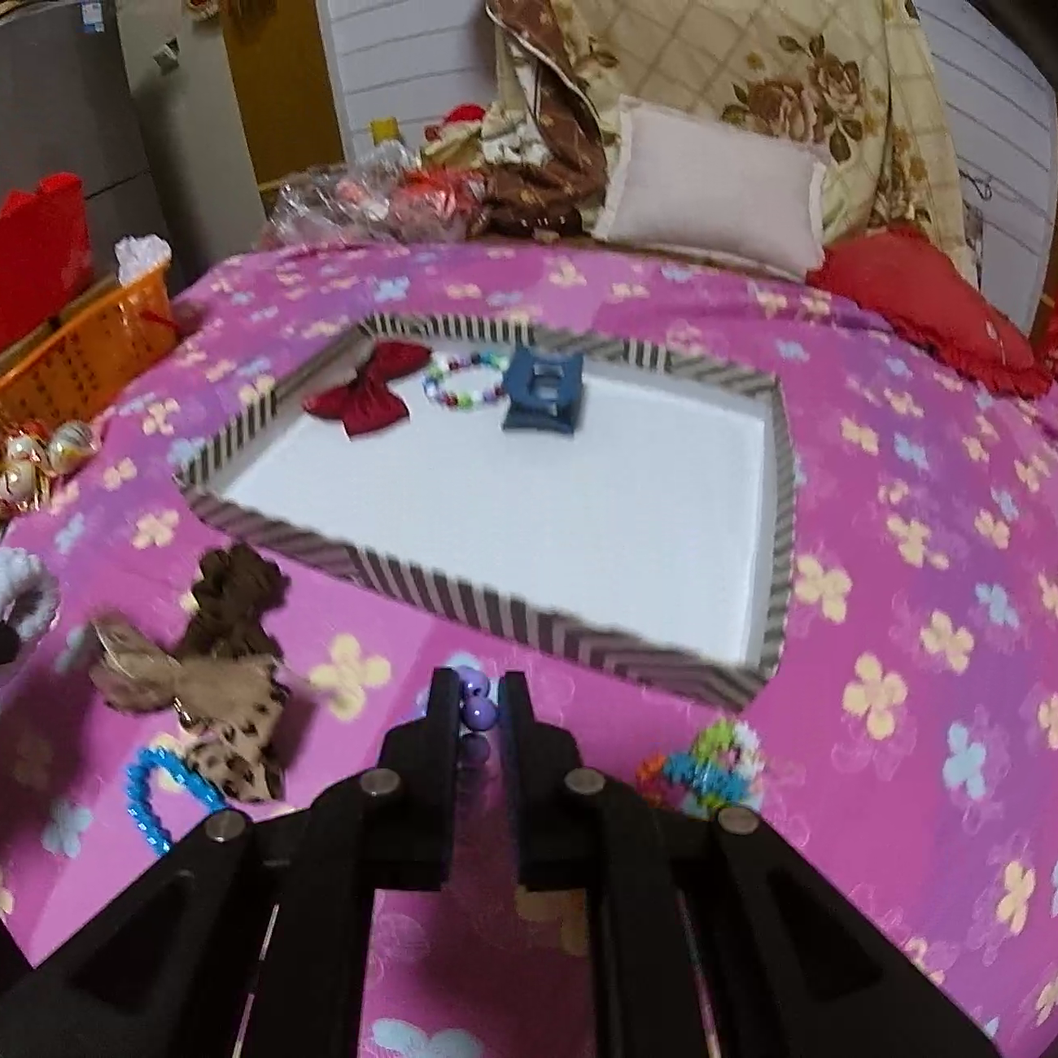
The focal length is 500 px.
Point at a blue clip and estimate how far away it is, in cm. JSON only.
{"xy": [544, 405], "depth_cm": 28.4}
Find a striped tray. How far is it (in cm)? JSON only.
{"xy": [679, 670], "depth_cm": 16.8}
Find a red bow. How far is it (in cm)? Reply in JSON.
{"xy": [363, 402], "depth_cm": 32.5}
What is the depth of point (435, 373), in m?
0.35
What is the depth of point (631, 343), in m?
0.30
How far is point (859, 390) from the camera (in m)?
0.32
